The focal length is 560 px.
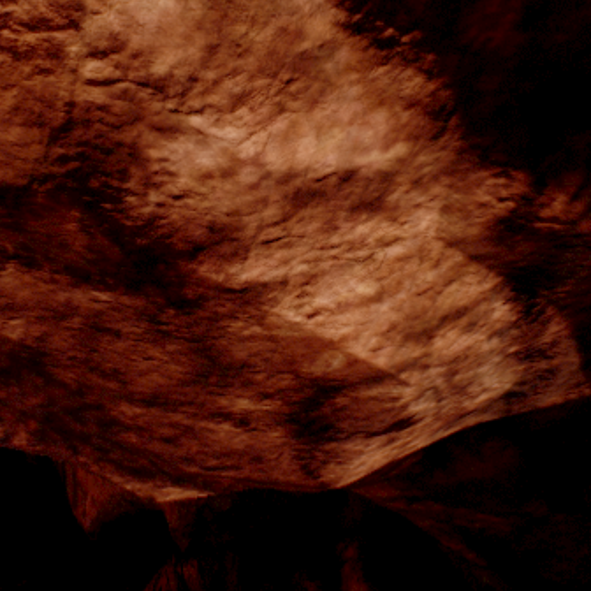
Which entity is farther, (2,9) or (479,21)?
(479,21)

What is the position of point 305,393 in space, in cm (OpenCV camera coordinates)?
(4, 48, 300)

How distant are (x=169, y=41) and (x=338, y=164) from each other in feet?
2.34

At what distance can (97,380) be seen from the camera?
9.77 ft

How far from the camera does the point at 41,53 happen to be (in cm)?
142

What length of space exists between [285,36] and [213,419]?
2.26 m

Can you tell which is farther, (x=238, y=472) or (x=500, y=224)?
(x=238, y=472)

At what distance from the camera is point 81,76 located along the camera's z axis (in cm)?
148

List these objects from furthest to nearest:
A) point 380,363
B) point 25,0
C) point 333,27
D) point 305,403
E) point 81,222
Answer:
point 305,403 → point 380,363 → point 81,222 → point 333,27 → point 25,0

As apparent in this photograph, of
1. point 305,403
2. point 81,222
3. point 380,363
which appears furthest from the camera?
point 305,403

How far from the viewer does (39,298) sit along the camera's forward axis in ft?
7.98

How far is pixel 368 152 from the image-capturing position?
6.28 feet

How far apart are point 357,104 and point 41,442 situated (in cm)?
397

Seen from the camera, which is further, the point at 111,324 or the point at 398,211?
the point at 111,324

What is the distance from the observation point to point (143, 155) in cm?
171

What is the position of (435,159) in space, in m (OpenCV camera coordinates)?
(0.50, -0.50, 2.04)

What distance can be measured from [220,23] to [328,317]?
53.6 inches

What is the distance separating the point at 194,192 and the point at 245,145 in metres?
0.25

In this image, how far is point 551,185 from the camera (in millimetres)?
2175

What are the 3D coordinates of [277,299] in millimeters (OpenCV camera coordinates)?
(-83, 8, 2344)

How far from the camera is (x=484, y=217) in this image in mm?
2288

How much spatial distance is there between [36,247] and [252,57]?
1176 millimetres

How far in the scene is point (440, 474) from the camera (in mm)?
4937
